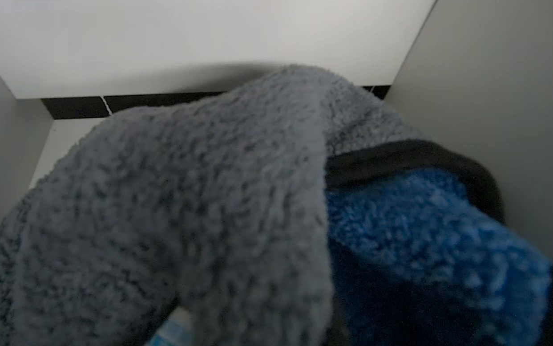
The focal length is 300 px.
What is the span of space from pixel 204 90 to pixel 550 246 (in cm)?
12.2

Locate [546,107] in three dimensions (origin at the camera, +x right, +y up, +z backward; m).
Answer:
(0.071, 0.017, -0.086)

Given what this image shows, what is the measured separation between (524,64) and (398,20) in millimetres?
45

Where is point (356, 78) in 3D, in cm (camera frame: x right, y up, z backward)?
(3.6, 4.1, -13.7)

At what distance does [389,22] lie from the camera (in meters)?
0.117

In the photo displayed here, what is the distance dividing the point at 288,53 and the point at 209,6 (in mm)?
36

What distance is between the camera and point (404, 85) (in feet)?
0.446

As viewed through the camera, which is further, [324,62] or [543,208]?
[324,62]

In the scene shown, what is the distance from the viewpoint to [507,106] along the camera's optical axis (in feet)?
0.313

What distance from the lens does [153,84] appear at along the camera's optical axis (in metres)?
0.121

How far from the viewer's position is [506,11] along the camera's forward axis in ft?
0.292

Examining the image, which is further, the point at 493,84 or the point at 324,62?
the point at 324,62

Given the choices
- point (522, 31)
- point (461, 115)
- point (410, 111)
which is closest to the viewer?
point (522, 31)

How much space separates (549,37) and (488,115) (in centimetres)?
2.5

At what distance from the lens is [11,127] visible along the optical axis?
0.114m

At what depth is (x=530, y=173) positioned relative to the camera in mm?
93

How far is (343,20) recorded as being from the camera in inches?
4.40
